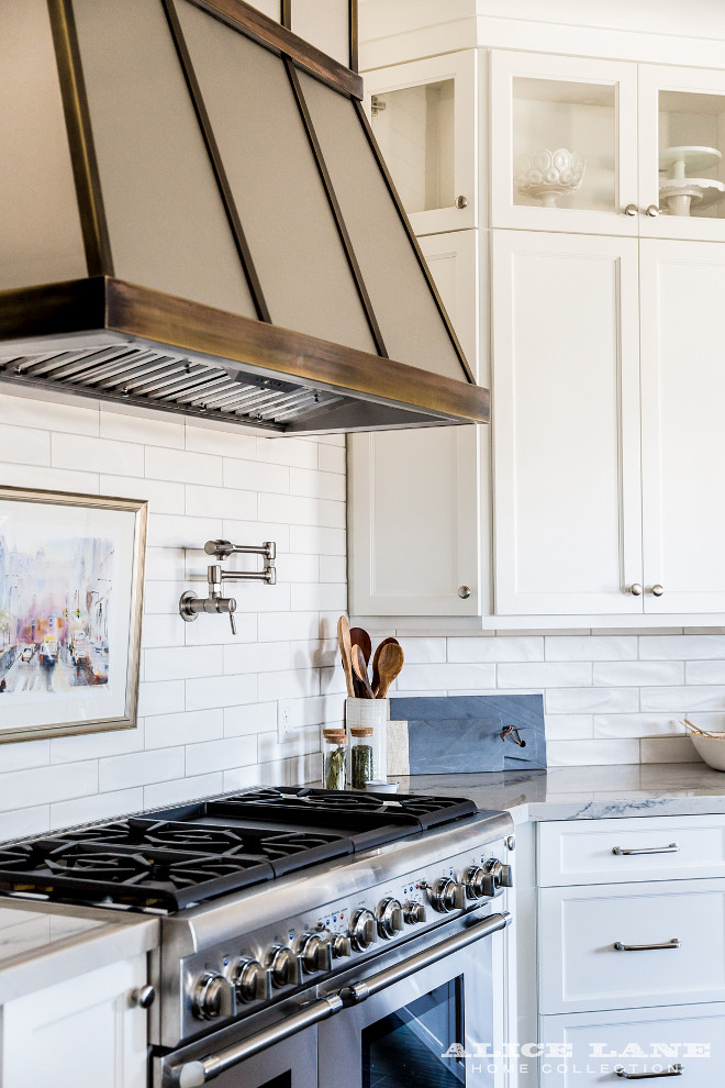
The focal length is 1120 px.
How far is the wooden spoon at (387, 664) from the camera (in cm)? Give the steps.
Opposite edges: (391, 637), (383, 698)
Real size across the view ≈ 16.8 cm
Size in the image = √((391 - 383)² + (698 - 637)²) = 62 px
Distance from the camera = focal length × real size / size in the image = 1120 × 16.8 / 62 = 303.5 cm
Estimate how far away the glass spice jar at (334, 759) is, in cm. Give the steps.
Opposite edges: (334, 728), (334, 789)
Real size across the view ≈ 15.4 cm
Size in the image = 789 - 728 = 61 px
Distance from the camera = focal length × real size / size in the image = 1120 × 15.4 / 61 = 282.8 cm
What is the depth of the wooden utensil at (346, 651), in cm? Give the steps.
Opposite edges: (341, 615), (351, 697)
Real size across the view ≈ 22.2 cm
Size in the image = √((351 - 341)² + (697 - 615)²) = 83 px
Distance from the camera = focal length × real size / size in the image = 1120 × 22.2 / 83 = 299.6 cm
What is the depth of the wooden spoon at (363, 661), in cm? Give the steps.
Opposite edges: (359, 627), (364, 698)
Real size across the view ≈ 20.0 cm
Size in the image = √((364 - 359)² + (698 - 627)²) = 71 px
Distance from the camera = focal length × real size / size in the image = 1120 × 20.0 / 71 = 315.5 cm
